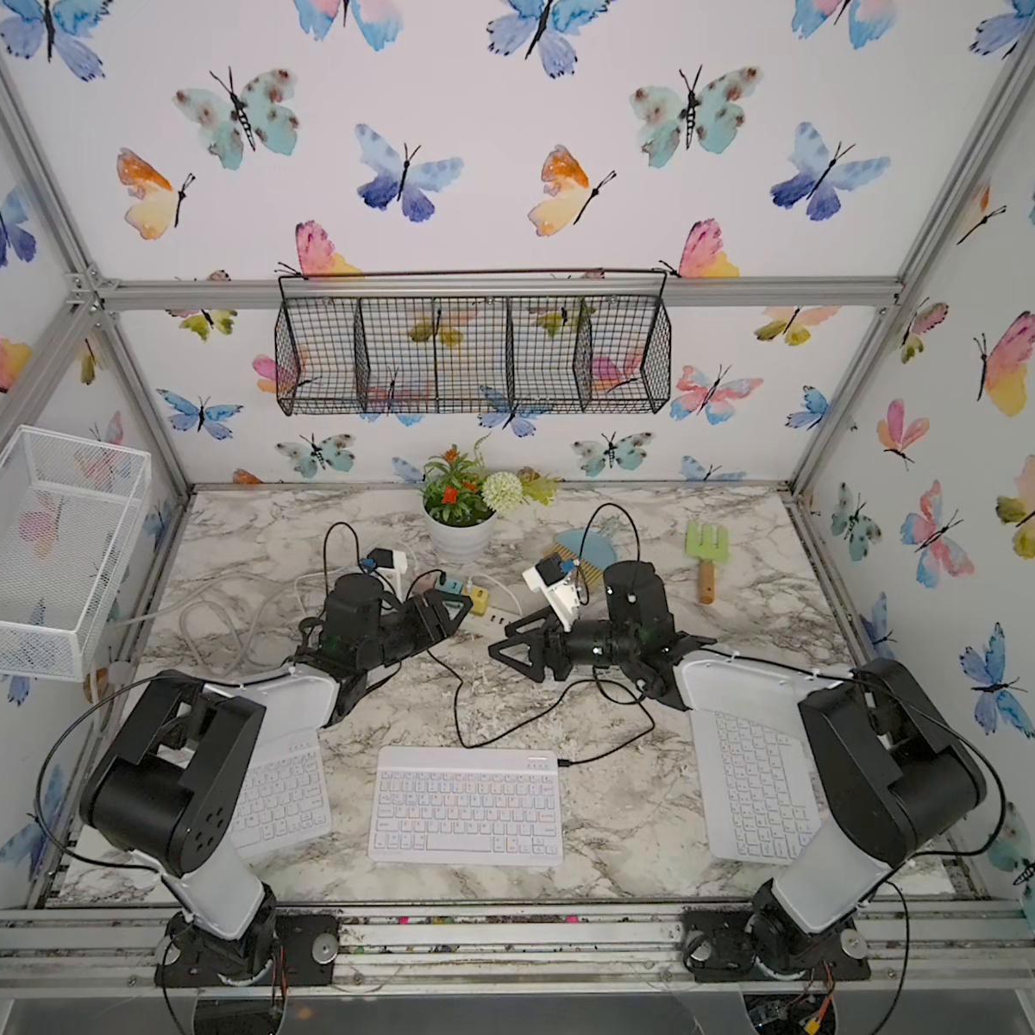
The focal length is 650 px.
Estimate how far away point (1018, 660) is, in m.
0.805
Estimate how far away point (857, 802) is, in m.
0.482
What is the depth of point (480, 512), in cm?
107.0
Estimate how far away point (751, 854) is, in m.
0.821
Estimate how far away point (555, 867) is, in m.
0.814
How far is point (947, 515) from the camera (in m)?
0.901
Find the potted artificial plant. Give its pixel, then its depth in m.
(461, 503), 1.006 m
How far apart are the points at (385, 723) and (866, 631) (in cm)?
80.7
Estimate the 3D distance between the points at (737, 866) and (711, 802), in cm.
7.8
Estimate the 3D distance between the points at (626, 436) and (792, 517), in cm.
34.9
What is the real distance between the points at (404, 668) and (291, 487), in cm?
46.9
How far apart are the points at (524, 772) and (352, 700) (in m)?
0.294
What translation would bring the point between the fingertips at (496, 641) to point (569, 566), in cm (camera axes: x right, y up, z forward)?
8.6, 10.1, -6.7
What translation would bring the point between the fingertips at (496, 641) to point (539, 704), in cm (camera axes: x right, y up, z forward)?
6.9, -10.6, 9.7
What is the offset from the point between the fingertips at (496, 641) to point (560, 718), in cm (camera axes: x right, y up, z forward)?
9.7, -12.3, 8.2
